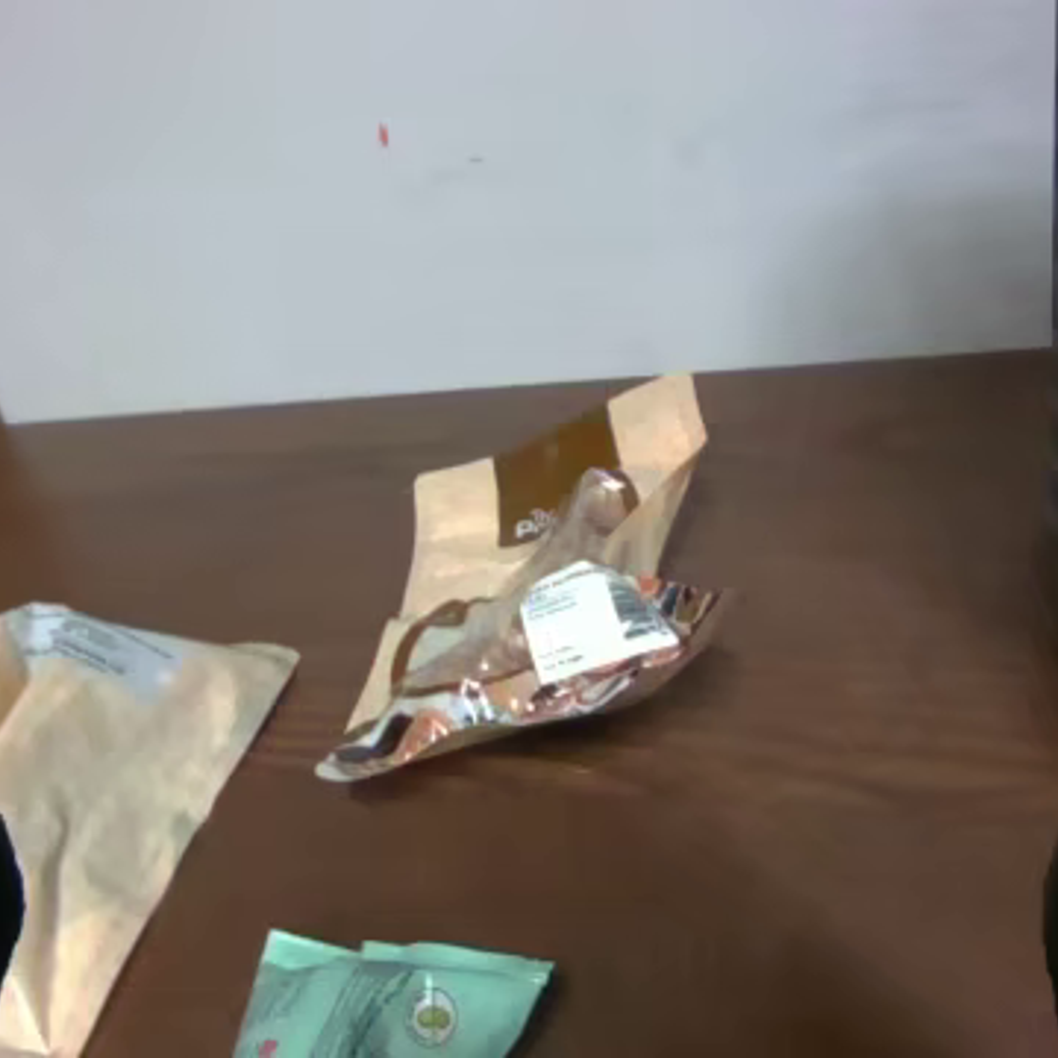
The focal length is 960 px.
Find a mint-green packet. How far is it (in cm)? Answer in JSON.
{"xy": [389, 1000], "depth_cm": 23.2}
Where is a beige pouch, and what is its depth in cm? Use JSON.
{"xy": [89, 739], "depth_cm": 34.8}
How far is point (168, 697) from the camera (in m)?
0.372
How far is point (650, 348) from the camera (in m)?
0.613
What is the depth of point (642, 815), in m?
0.317
